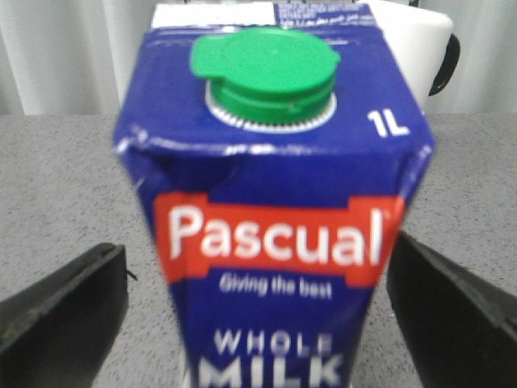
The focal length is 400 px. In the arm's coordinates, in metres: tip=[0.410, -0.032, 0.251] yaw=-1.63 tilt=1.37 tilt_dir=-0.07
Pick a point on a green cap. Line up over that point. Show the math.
Green cap: at (270, 74)
Going straight down, the gripper lands at: (257, 291)
Offset right in the picture ≈ -0.003 m
Offset up in the picture ≈ 0.000 m
Picture right, in the arm's axes = (cos(yaw), sin(yaw)) = (cos(-1.63), sin(-1.63)) = (-0.059, -0.998)
Picture up, in the arm's axes = (-sin(yaw), cos(yaw)) = (0.998, -0.059)
Move = offset right · picture right + offset up · picture up = -0.003 · (-0.059, -0.998) + 0.000 · (0.998, -0.059) = (0.000, 0.003) m
New position = tip + move = (0.410, -0.032) + (0.000, 0.003) = (0.410, -0.029) m
Length of the move = √(0.000² + 0.003²) = 0.003 m
Lined up before the move (within 0.02 m)? 0.003 < 0.02, so yes
